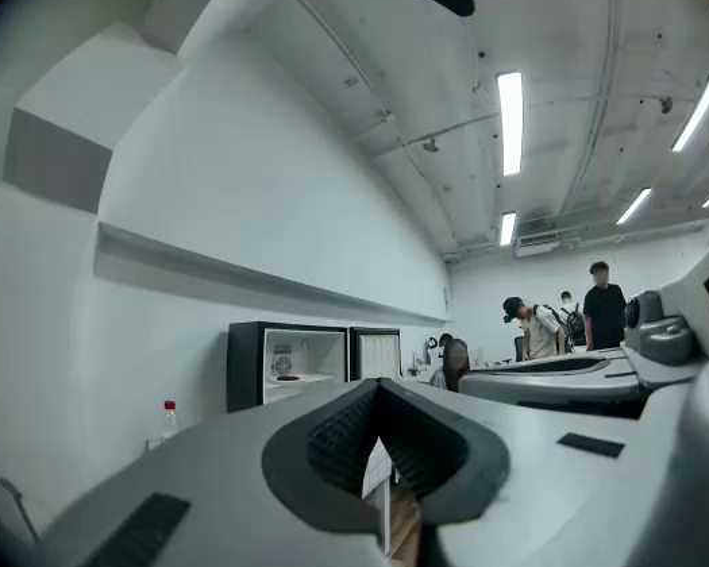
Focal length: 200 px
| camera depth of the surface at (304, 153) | 1.18 m |
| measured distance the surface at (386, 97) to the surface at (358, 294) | 1.76 m |
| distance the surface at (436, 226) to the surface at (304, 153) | 2.78 m |
